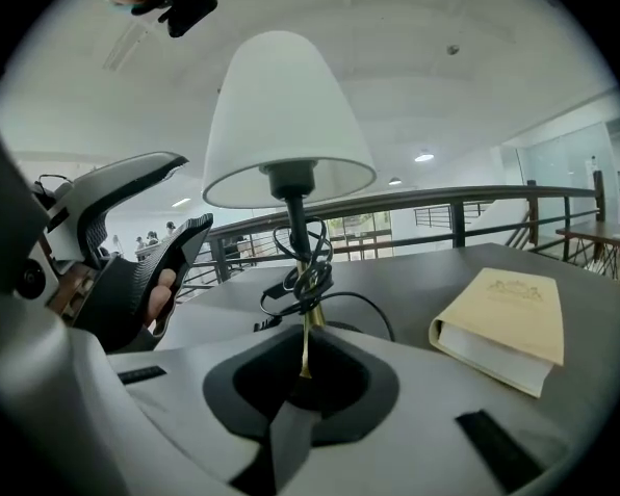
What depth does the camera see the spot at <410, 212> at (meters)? 5.719 meters
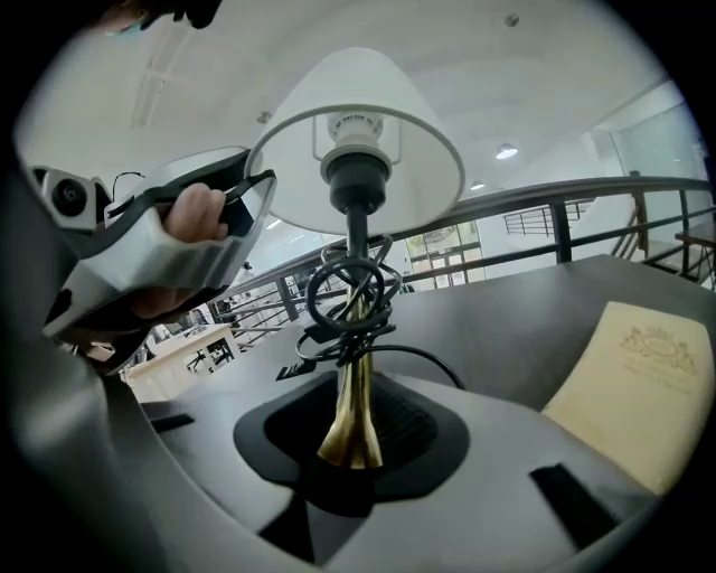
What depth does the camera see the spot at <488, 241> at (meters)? 5.195 meters
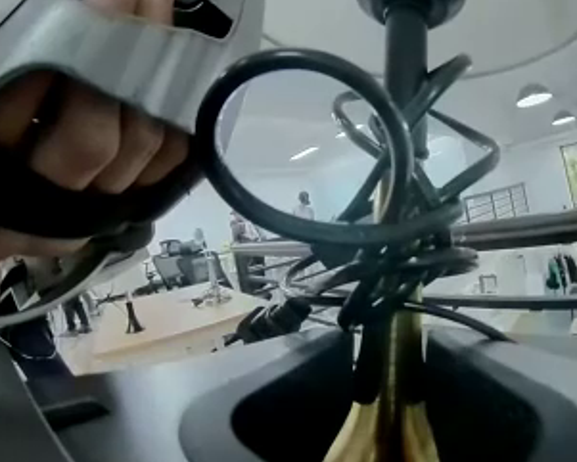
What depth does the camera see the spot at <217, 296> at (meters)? 1.919 meters
